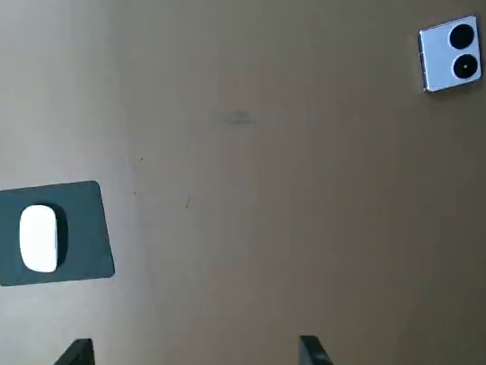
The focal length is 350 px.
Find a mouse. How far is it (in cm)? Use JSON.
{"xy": [39, 222], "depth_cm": 55.3}
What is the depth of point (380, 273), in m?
0.57
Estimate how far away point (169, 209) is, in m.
0.56
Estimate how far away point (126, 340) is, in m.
0.61
